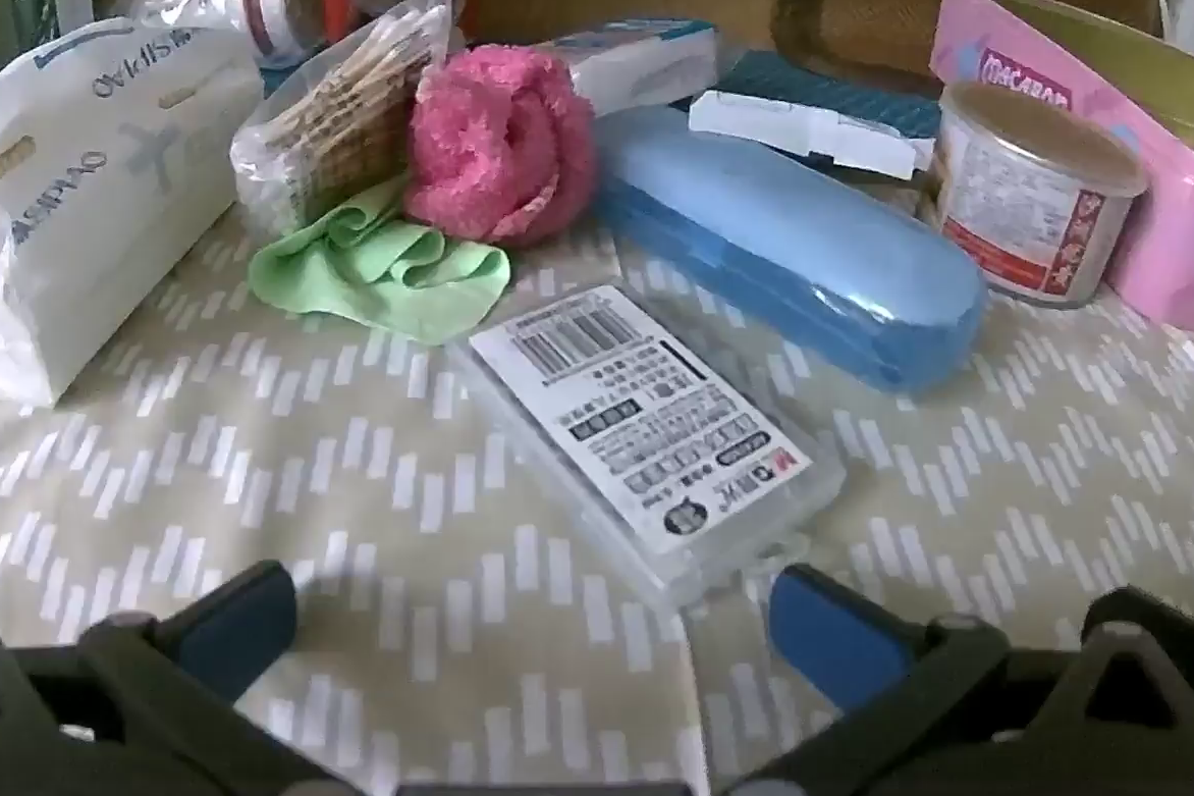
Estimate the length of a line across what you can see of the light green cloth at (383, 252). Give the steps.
Real span ≈ 6.5 cm
Opposite edges: (295, 232), (507, 282)
Apparent span = √((507 - 295)² + (282 - 232)²) = 218 px
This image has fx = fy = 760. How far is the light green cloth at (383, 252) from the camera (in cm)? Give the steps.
Distance from the camera = focal length × real span / apparent span = 760 × 6.5 / 218 = 22.7 cm
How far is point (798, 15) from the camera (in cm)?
48.0
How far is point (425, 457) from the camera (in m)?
0.17
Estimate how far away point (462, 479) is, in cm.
16.9
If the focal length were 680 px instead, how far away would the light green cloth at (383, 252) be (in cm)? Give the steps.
Distance from the camera = focal length × real span / apparent span = 680 × 6.5 / 218 = 20.3 cm
